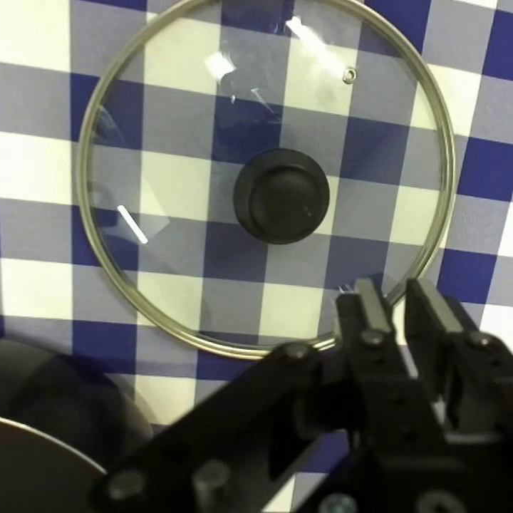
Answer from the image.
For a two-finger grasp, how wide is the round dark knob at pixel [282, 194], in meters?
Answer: 0.057 m
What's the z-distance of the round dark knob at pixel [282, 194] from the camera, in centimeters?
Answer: 30.4 cm
